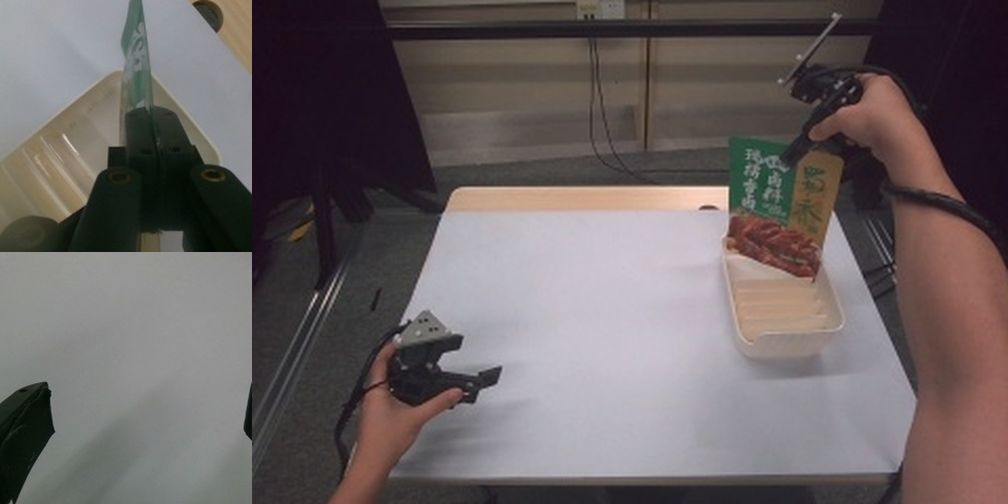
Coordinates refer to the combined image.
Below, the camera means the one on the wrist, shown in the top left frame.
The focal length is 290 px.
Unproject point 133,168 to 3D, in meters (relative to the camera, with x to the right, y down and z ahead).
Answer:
(0.002, 0.013, 0.085)

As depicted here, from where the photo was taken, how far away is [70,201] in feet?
1.082

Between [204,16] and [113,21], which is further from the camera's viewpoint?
[204,16]

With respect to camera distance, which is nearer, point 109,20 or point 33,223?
point 33,223

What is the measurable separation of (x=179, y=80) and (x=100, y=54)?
0.325 ft

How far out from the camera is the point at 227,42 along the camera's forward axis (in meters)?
0.362

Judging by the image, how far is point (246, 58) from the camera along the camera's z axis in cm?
36.2

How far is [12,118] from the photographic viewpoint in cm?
33.9

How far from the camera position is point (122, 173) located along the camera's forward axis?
0.254 feet

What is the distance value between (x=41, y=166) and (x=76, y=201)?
2.26 inches

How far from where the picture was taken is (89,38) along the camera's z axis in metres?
0.339

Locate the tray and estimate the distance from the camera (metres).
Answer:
[8, 179], 0.315 metres

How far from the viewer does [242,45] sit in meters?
0.362

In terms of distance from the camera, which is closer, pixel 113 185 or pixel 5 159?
pixel 113 185

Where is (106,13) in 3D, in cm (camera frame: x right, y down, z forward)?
(-2.3, -13.6, 34.0)

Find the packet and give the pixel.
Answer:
(138,49)

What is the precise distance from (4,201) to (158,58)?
0.239m

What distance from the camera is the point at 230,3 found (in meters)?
0.362

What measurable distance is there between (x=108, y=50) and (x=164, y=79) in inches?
2.99
